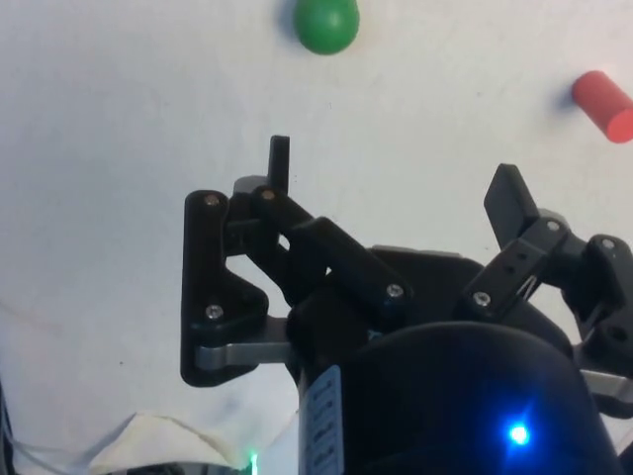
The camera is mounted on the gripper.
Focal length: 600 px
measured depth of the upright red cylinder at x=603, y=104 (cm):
43.0
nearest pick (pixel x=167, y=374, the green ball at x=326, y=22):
green ball at x=326, y=22
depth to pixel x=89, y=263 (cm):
53.6
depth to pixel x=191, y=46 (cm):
41.5
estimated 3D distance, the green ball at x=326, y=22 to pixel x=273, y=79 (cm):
7.6
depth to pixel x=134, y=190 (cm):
49.0
